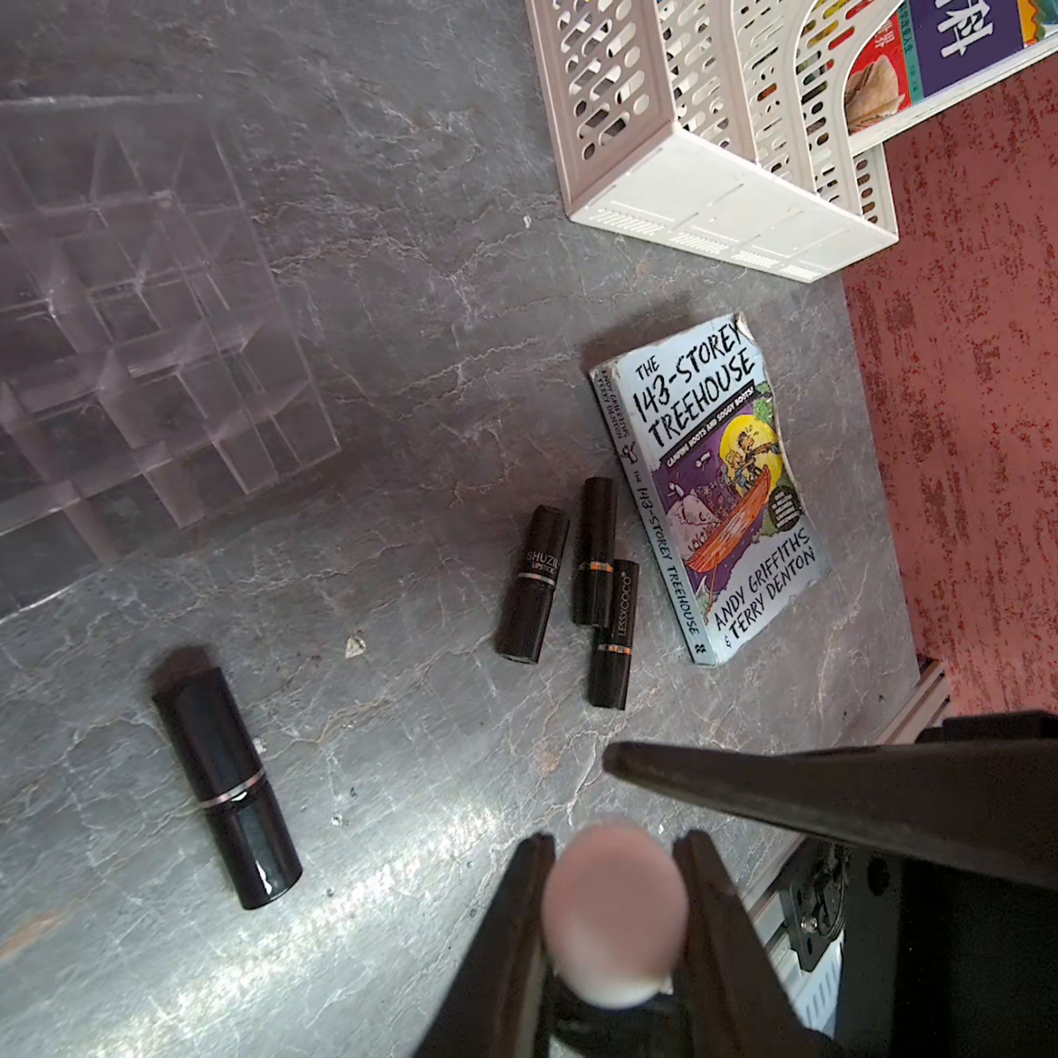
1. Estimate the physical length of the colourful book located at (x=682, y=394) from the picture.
~194 mm
